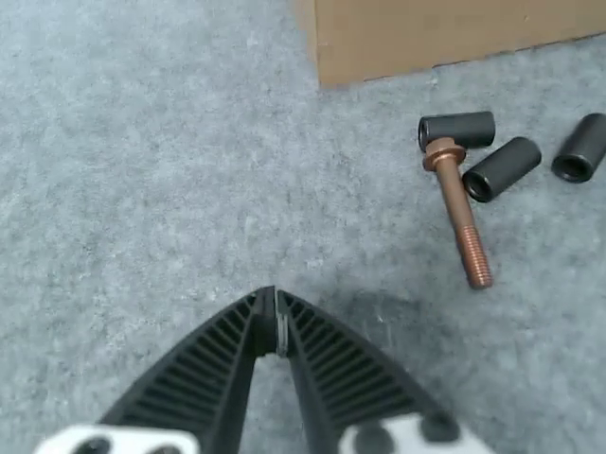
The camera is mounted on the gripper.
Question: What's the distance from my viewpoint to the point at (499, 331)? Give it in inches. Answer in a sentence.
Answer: The point at (499, 331) sits about 7.0in away.

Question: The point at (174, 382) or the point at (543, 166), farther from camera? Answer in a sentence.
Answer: The point at (543, 166) is further.

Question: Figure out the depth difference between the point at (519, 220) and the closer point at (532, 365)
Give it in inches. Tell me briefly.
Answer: Approximately 1.3in.

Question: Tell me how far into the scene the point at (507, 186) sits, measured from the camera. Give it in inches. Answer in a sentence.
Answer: The depth is 8.0in.

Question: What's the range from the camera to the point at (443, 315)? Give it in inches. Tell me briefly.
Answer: Somewhere near 7.2in.

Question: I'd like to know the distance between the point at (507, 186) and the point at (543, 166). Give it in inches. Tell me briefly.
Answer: Just about 1.2in.

